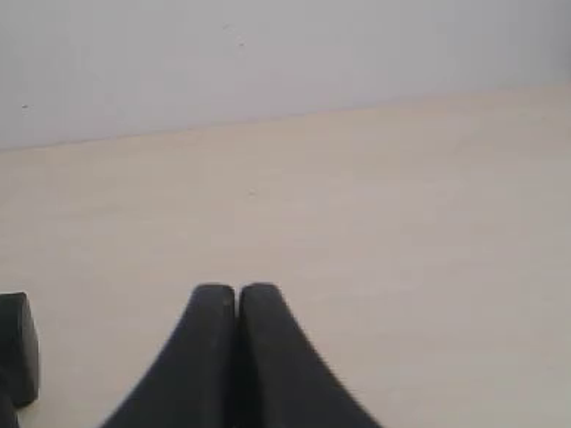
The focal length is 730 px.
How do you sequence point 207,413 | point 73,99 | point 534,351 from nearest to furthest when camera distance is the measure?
point 207,413 < point 534,351 < point 73,99

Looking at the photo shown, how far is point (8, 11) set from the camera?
1.931ft

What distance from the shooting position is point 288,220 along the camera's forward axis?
527 millimetres

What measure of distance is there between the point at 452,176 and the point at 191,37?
0.251 meters

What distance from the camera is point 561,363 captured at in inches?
15.72

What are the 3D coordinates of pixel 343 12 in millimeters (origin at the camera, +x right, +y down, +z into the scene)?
(51, -176, 629)

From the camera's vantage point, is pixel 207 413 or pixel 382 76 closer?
pixel 207 413

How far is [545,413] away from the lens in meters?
0.372

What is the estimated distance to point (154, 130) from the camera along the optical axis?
669 millimetres

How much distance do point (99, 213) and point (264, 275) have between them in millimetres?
154

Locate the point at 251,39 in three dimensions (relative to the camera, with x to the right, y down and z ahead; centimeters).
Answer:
(-3.0, -15.5, 63.3)

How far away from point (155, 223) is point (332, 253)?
13.4cm

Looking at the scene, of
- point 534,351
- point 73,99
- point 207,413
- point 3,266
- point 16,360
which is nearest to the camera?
point 207,413

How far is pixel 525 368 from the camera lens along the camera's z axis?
0.397m

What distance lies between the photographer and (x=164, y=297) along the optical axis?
1.505 feet

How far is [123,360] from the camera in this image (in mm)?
413

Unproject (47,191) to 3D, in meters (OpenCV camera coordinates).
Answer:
(-0.194, -0.018, 0.585)

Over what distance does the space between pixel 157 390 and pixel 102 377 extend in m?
0.336

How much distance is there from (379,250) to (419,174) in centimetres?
10.6

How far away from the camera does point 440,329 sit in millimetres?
423

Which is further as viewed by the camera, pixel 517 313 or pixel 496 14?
pixel 496 14

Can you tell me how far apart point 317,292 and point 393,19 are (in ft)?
0.970

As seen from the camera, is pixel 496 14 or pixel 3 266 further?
pixel 496 14
